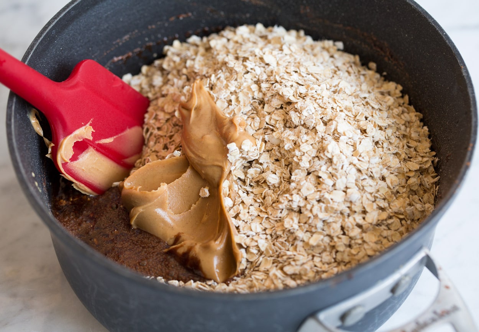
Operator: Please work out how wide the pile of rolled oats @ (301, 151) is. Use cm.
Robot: 15.3 centimeters
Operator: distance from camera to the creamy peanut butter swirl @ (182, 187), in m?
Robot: 0.367 meters
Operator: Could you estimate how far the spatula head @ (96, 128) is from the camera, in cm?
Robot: 38.4 centimeters
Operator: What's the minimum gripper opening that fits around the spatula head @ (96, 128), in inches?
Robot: 1.9 inches
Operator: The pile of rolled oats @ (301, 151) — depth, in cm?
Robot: 35.3 centimeters
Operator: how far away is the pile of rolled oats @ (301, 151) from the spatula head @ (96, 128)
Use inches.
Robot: 4.5 inches
